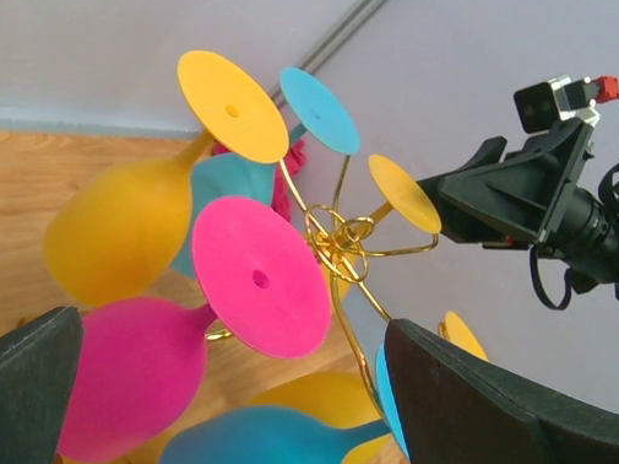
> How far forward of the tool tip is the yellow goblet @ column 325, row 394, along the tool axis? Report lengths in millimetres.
97
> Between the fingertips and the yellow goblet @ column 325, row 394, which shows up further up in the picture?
the fingertips
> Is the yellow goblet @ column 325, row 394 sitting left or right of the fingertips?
right
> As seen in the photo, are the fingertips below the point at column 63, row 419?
no
